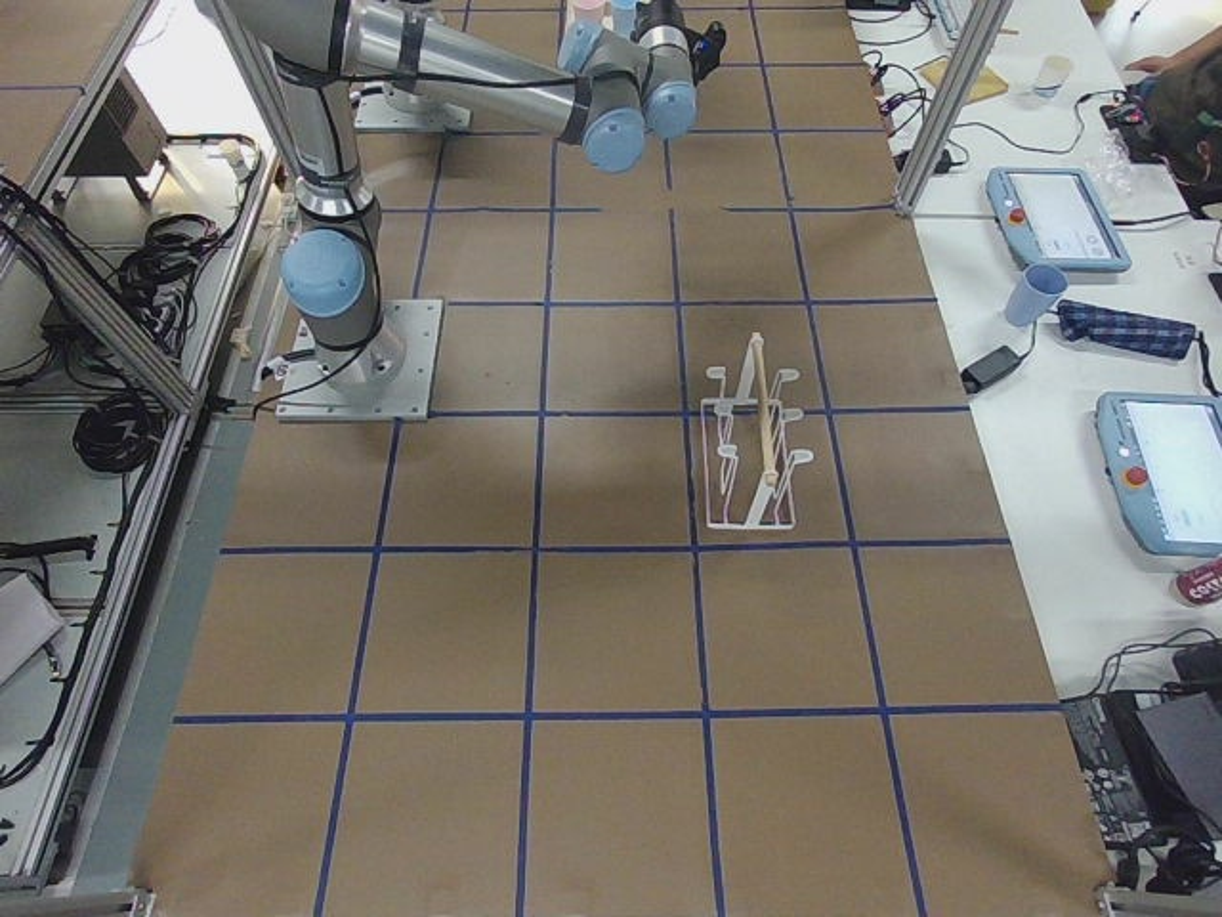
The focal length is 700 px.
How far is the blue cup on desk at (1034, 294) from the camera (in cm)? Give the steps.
Edge pixels: (1008, 319), (1059, 268)
True span ~ 13.0 cm
Span in pixels = sqrt((1059 - 1008)**2 + (319 - 268)**2) = 72 px
Distance = focal length * true span / span in pixels = 700 * 13.0 / 72 = 126.4 cm
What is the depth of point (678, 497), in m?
1.10
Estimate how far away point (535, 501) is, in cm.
110.2
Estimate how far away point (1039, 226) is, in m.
1.46
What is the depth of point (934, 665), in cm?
97.4
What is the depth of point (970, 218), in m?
1.50
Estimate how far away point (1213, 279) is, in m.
1.41
